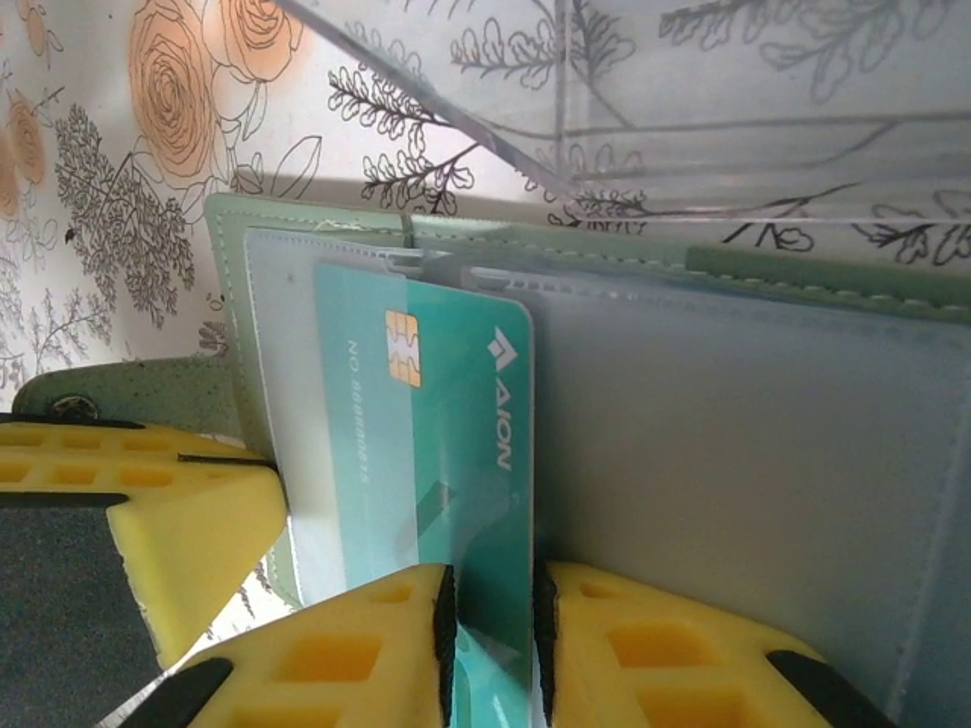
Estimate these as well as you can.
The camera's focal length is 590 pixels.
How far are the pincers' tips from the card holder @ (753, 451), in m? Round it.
0.05 m away.
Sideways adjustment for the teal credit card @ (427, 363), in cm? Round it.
Close to 1 cm left.
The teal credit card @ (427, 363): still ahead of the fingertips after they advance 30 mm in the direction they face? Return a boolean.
false
